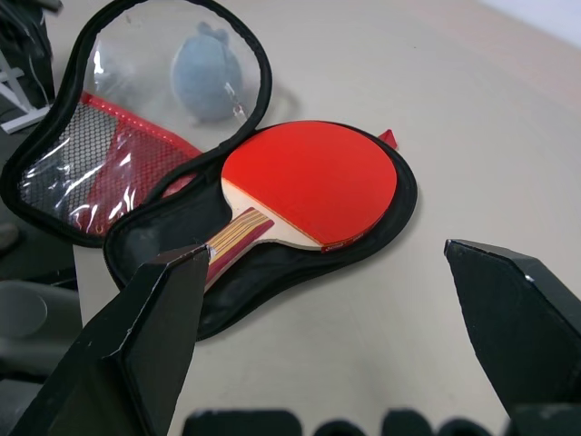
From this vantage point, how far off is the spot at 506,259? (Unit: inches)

Around 3.0 inches.

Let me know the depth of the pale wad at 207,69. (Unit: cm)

33.9 centimetres or so.

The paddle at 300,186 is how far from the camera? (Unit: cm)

I'd say 29.7 centimetres.

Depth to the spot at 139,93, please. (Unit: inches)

The depth is 14.9 inches.

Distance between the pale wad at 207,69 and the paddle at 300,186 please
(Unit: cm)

~15.3 centimetres

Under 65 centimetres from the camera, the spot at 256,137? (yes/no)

yes

